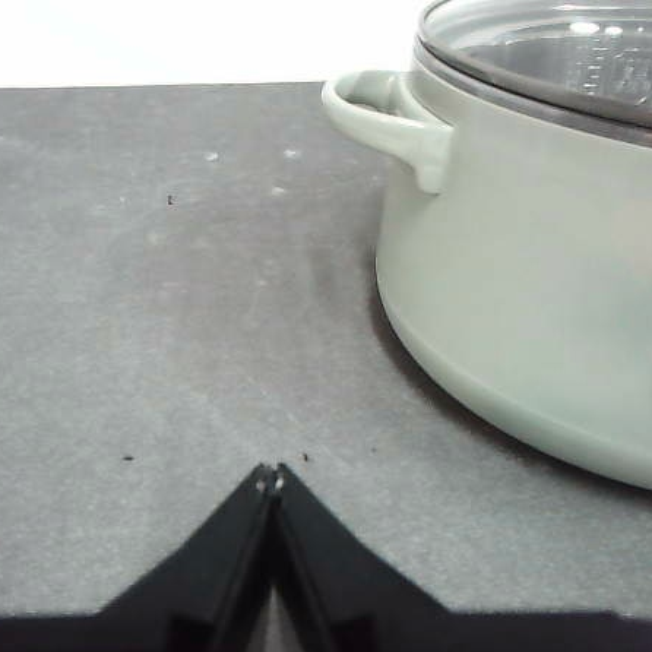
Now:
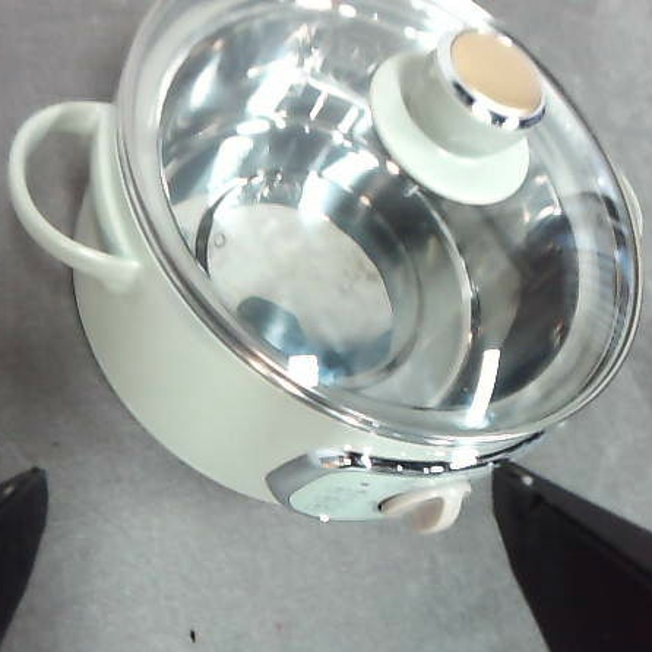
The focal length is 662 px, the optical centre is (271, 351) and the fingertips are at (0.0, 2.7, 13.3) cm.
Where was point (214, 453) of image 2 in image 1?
[569, 378]
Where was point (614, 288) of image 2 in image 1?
out of view
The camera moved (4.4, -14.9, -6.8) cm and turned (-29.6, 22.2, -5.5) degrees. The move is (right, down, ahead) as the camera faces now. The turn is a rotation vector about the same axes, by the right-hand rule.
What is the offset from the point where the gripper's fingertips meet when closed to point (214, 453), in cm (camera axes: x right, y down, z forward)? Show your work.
Match in image 1: (569, 378)
Lens distortion: small
Without the rotation = (569, 378) rotated by (29.6, -22.2, 5.5) degrees = (319, 39)
Parallax in y = 39 − 453 = -414 px
Pixels from centre = 39 − 351 = -312 px
Depth = (focal length × move down − pixels from centre × move ahead) ÷ parallax = (662 × (-14.9) − (-312) × (-6.8)) ÷ (-414) = (-9863.8 − 2121.6) ÷ (-414) = -11985.4 ÷ (-414) = 29.0 cm
Right of the camera = (x − centre x) × depth ÷ focal length = (214 − 271) × 29.0 ÷ 662 = -2.5 cm
Down from the camera = (y − centre y) × depth ÷ focal length = (453 − 351) × 29.0 ÷ 662 = 4.5 cm
Offset = (right, down, depth) − fingertips = (-2.5, 4.5, 29.0) − (0.0, 2.7, 13.3) = (-2.5, 1.8, 15.7) cm
Would closing now pinch that exact spot? no
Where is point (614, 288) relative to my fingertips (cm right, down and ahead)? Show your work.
Match in image 1: out of view, so can't triangulate
Estimated depth ≈ 29.9 cm
Right of the camera = (x − centre x) × depth ÷ focal length = (614 − 271) × 29.9 ÷ 662 = 15.5 cm
Down from the camera = (y − centre y) × depth ÷ focal length = (288 − 351) × 29.9 ÷ 662 = -2.8 cm
Offset = (right, down, depth) − fingertips = (15.5, -2.8, 29.9) − (0.0, 2.7, 13.3) = (15.5, -5.5, 16.6) cm
Would closing now pinch that exact spot? no
